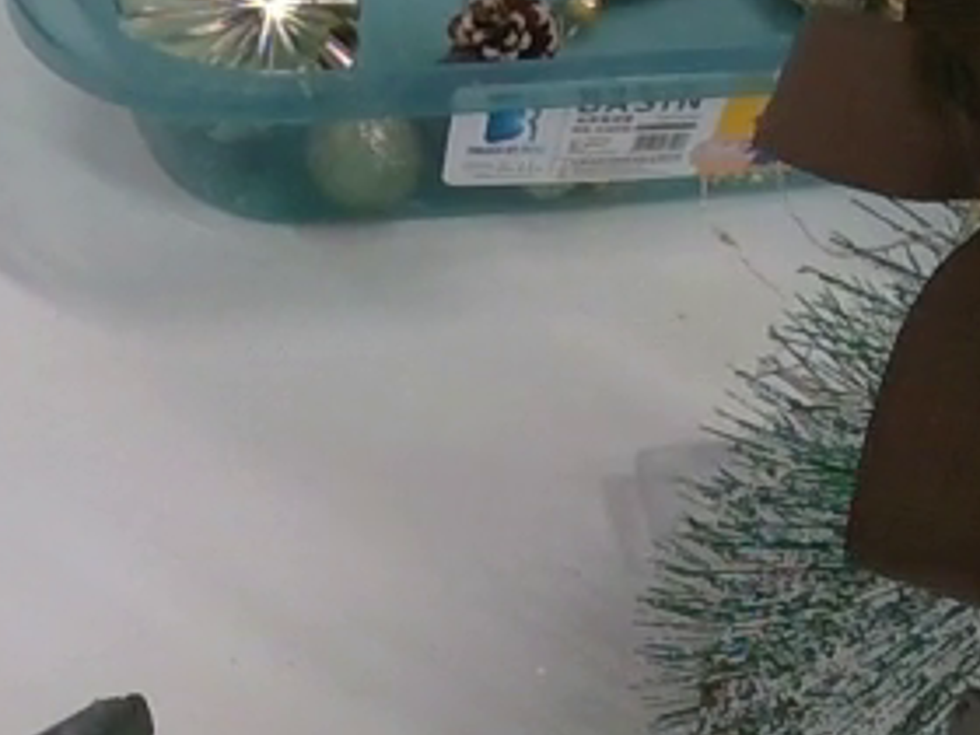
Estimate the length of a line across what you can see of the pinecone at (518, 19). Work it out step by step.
True size ≈ 3.6 cm
Edges: (453, 19), (558, 19)
Apparent size = 558 − 453 = 105 px
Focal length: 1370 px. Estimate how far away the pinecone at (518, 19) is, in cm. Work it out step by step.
Distance = focal length × true size / apparent size = 1370 × 3.6 / 105 = 47.0 cm
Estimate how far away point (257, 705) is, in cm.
37.4
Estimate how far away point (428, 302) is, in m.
0.446
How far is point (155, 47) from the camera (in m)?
0.418
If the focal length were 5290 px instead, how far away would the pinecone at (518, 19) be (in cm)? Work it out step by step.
Distance = focal length × true size / apparent size = 5290 × 3.6 / 105 = 181.4 cm
